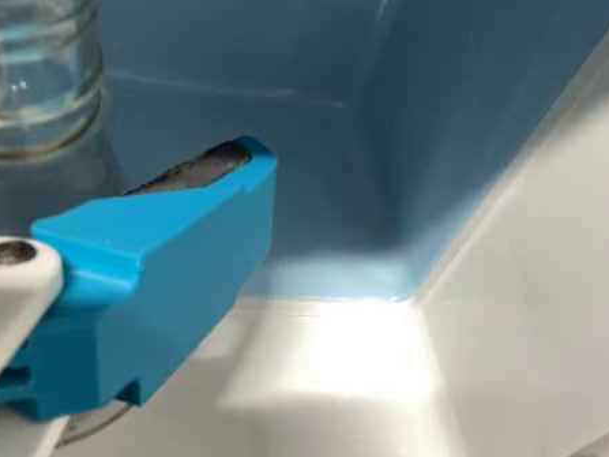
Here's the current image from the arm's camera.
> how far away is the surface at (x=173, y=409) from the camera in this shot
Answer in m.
about 0.201 m
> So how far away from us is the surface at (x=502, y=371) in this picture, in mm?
about 195 mm
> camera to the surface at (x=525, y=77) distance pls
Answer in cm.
about 19.4 cm
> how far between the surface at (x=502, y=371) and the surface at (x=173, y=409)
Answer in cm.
about 11.0 cm
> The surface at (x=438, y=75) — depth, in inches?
about 9.8 in
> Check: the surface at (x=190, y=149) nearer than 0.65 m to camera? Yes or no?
yes
